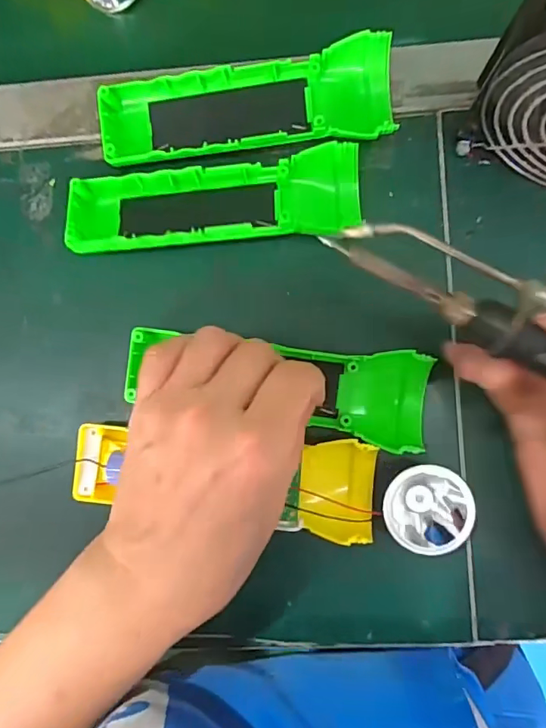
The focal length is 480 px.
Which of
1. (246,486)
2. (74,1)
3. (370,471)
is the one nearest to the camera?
(246,486)

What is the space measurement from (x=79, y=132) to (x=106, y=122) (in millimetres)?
27

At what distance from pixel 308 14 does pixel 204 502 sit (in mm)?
332

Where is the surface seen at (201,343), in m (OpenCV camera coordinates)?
(-0.033, -0.009, 0.217)

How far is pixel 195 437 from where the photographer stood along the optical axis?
0.184 metres

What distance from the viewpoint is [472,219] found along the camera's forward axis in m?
0.270

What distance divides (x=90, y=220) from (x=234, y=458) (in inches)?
6.74

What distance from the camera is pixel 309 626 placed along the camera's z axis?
274 mm

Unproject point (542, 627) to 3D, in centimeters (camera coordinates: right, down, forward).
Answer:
(14.7, 14.4, 26.0)

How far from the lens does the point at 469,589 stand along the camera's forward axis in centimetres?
26.2

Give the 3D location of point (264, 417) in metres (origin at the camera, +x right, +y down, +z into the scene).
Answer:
(-0.003, 0.021, 0.190)

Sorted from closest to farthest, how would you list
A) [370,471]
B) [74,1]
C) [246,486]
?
[246,486]
[370,471]
[74,1]

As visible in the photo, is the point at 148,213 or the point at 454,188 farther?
the point at 148,213

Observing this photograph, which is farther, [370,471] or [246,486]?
[370,471]

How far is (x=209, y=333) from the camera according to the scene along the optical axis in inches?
8.72

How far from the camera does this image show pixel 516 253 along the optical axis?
0.268m

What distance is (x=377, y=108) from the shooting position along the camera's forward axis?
26.7 cm

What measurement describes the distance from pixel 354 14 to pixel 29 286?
28.1cm

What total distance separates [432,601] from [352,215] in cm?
22.0

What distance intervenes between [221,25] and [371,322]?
231 mm

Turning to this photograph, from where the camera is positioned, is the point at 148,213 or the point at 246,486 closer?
the point at 246,486

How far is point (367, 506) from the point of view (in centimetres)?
26.0

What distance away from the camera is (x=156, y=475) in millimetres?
189
